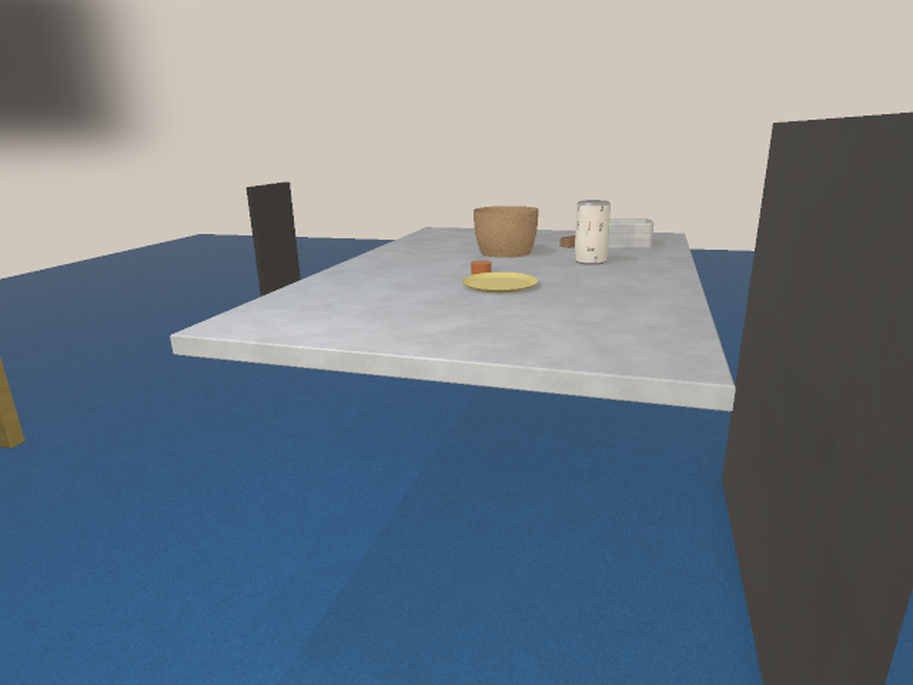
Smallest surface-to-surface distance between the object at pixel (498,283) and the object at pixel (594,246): 6.9 inches
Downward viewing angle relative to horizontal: 19 deg
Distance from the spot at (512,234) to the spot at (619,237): 10.9 inches
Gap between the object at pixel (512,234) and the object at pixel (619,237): 6.6 inches
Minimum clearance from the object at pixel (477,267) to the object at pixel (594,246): 7.7 inches
